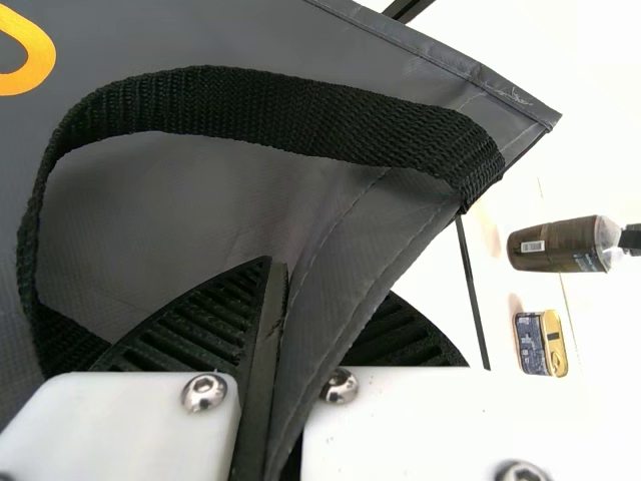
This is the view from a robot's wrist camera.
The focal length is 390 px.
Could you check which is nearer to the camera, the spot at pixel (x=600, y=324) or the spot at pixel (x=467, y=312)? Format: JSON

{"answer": "spot at pixel (x=467, y=312)"}

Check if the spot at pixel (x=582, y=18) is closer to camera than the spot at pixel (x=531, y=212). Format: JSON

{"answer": true}

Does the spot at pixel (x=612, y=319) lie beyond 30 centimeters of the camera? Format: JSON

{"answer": true}

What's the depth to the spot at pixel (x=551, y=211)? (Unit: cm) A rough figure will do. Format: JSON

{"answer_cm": 75}

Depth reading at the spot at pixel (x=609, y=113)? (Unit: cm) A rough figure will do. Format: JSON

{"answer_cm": 66}

